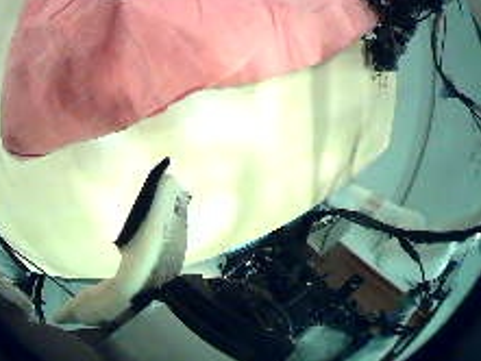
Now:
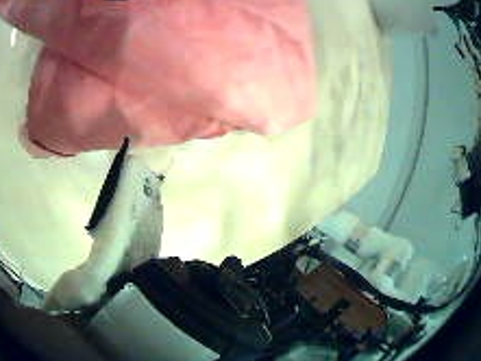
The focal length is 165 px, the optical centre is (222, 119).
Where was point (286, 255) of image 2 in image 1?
[299, 228]
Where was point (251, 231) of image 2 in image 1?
[265, 202]
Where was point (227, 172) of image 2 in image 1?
[238, 141]
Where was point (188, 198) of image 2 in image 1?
[203, 167]
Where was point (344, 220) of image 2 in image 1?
[358, 195]
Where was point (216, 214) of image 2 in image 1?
[230, 183]
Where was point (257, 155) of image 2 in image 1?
[267, 124]
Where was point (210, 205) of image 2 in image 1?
[224, 174]
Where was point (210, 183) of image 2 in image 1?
[222, 152]
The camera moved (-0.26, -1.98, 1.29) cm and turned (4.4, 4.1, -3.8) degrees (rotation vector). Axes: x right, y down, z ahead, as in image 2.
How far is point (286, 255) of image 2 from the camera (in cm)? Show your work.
Match in image 1: (299, 228)
Lens distortion: too large to triangulate
Estimated depth ≈ 38.7 cm
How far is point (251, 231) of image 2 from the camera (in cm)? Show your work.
Match in image 1: (265, 202)
Lens distortion: too large to triangulate
Estimated depth ≈ 23.7 cm
